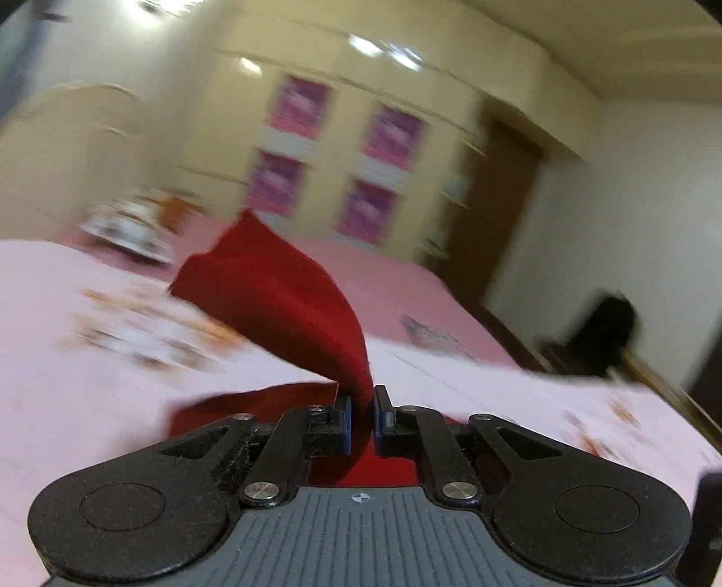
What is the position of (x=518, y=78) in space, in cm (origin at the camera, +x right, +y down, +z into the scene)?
(135.1, -200.1, 216.9)

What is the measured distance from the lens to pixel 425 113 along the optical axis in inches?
88.57

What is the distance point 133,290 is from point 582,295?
3.083m

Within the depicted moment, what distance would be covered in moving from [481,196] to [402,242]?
1.081 metres

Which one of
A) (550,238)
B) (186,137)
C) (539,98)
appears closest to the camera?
(186,137)

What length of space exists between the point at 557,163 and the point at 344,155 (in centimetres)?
233.8

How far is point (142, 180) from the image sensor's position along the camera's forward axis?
4.975 feet

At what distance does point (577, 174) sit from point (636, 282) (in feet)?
4.360

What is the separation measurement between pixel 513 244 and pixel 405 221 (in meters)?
1.476

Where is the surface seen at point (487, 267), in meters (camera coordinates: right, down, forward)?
(1.332, -0.445, 3.403)

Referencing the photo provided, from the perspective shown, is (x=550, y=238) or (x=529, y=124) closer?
(x=529, y=124)

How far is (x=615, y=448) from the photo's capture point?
1.277 feet

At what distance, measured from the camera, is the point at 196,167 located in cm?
215.5

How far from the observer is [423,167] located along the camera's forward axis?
2.447m

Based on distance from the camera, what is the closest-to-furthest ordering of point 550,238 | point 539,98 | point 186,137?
1. point 186,137
2. point 539,98
3. point 550,238

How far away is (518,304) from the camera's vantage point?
329.6 centimetres

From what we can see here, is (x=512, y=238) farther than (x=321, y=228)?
Yes

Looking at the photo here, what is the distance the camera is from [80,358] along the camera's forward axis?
0.778 feet

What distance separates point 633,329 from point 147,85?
3364mm

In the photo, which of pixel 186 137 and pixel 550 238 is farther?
pixel 550 238

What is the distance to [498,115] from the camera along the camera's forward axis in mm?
2634

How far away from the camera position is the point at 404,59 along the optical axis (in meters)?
2.028

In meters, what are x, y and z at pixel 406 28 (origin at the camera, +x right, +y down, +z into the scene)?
(0.341, -2.178, 1.904)
